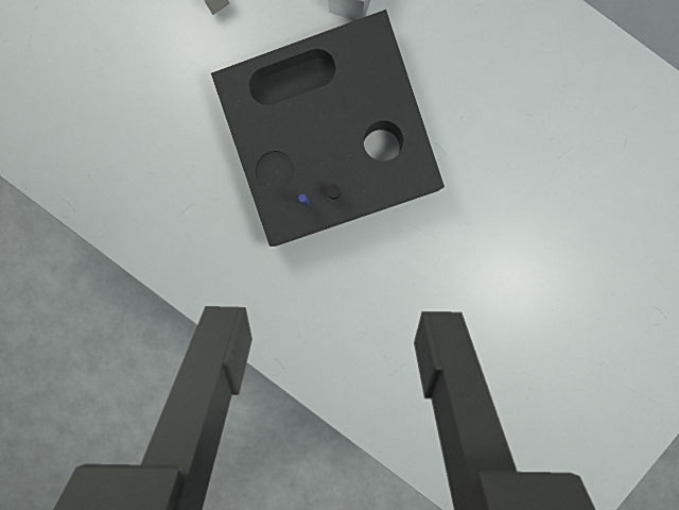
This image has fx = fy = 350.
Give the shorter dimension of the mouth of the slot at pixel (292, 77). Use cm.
4 centimeters
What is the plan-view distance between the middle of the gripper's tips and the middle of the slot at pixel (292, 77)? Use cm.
23 centimeters
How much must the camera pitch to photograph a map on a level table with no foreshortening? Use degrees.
3°
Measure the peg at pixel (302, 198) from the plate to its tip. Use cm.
3 centimeters
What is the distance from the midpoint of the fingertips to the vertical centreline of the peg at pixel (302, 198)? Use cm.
9 centimeters
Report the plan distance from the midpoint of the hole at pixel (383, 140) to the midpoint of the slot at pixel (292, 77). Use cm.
13 centimeters
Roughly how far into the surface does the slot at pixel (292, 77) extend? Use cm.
2 centimeters
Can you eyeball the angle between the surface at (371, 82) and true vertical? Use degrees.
90°
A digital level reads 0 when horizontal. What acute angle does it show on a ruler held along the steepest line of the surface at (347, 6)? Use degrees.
90°
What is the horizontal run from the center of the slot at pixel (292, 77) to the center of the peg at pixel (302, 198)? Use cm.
14 centimeters
